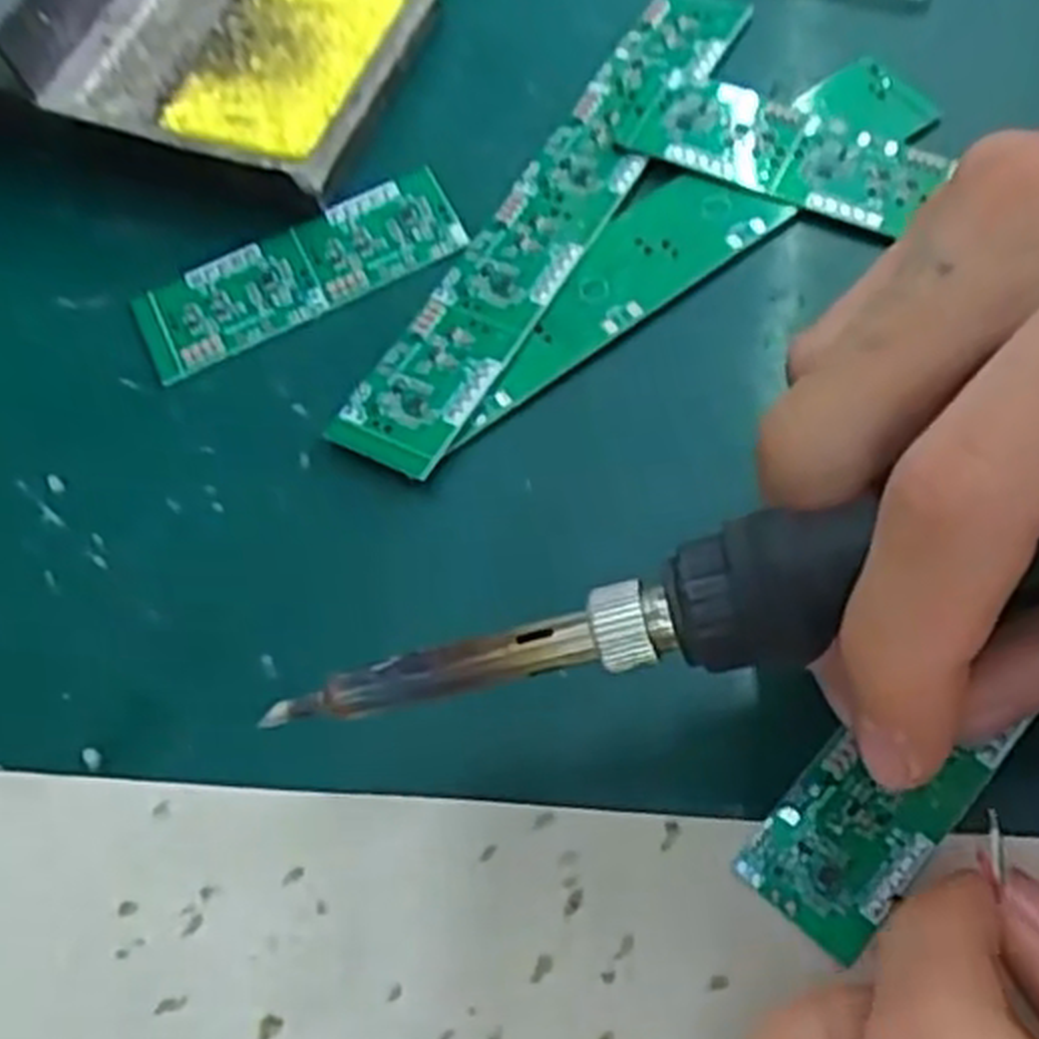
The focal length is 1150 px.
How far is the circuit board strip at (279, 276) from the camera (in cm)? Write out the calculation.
Opposite edges: (146, 349), (453, 207)
Actual size ≈ 7.5 cm
Size in pixels = √((453 - 146)² + (349 - 207)²) = 338 px
Depth = focal length × actual size / size in pixels = 1150 × 7.5 / 338 = 25.5 cm
